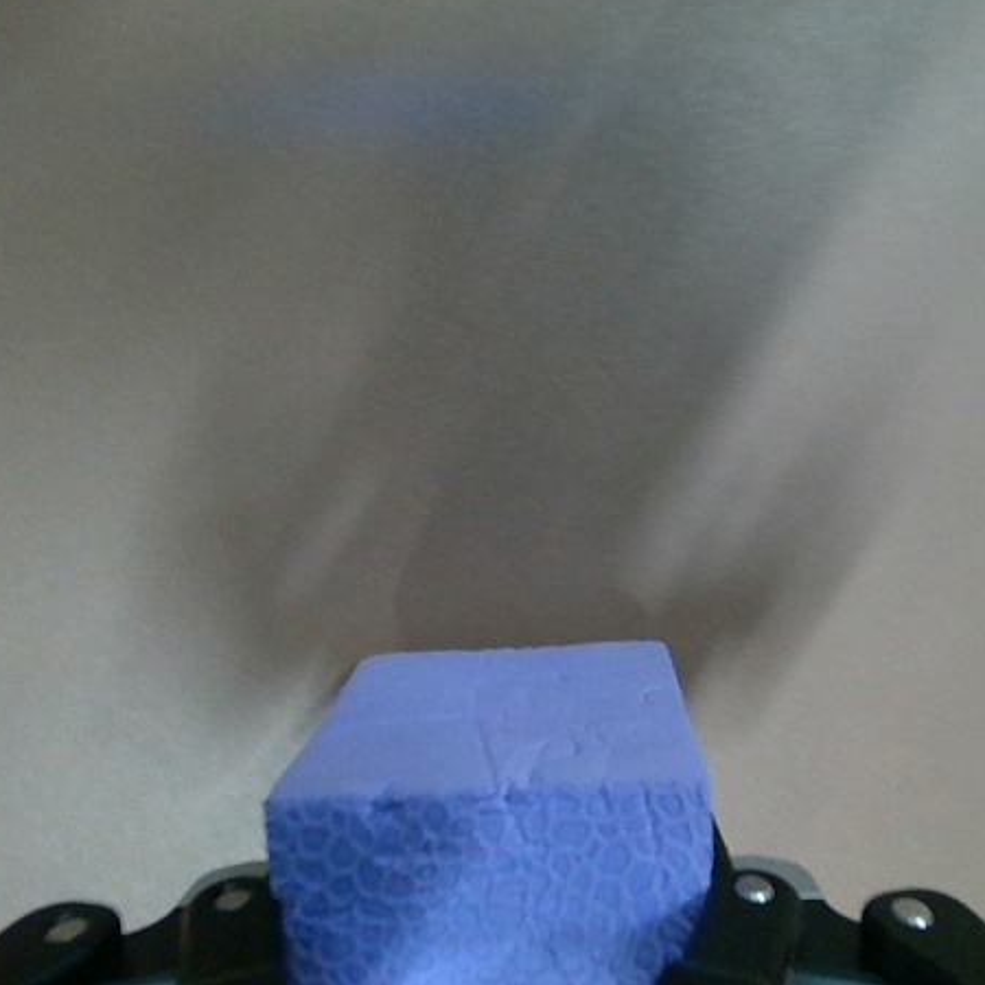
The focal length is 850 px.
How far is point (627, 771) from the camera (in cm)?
11.0
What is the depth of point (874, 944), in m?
0.103
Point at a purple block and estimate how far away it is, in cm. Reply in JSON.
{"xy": [491, 824], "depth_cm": 10.6}
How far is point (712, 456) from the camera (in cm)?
17.4
